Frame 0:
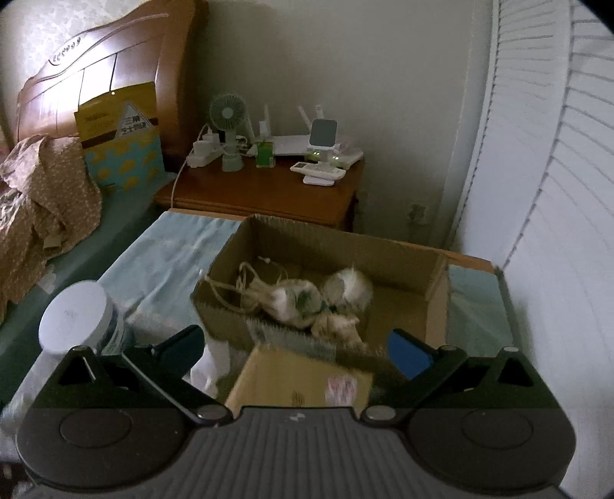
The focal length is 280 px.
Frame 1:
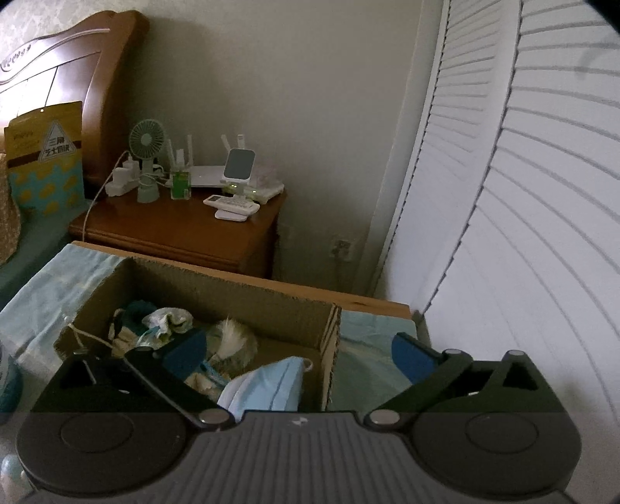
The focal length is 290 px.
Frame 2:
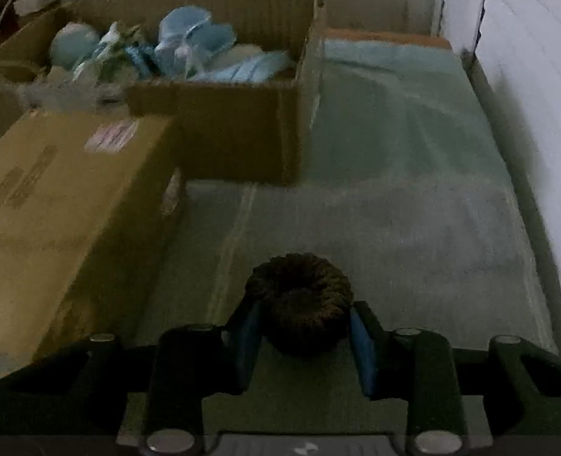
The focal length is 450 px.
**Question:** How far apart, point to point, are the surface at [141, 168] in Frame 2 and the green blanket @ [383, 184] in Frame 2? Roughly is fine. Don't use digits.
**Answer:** thirteen centimetres

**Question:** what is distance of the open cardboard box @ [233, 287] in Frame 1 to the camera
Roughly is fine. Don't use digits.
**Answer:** twenty-six centimetres

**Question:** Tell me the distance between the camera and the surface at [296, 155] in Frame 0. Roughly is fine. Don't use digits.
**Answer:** seventy-four centimetres

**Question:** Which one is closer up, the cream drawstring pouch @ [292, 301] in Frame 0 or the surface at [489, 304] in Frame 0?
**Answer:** the cream drawstring pouch @ [292, 301] in Frame 0

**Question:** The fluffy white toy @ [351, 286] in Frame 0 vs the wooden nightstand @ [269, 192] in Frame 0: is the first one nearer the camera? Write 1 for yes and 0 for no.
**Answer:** 1

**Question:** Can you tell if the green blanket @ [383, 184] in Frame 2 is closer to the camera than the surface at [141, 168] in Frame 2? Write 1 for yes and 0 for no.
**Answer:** 0

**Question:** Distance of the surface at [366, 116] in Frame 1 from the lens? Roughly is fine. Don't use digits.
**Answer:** sixty-nine centimetres

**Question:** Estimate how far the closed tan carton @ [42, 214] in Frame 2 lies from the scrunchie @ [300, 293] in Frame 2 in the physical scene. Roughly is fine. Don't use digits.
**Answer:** ten centimetres

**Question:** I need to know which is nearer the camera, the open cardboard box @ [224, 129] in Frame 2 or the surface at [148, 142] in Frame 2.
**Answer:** the surface at [148, 142] in Frame 2

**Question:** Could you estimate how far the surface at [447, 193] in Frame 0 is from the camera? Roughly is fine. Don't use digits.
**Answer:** seventy-nine centimetres

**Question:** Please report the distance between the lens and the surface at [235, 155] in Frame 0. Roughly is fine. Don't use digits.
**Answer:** seventy-one centimetres

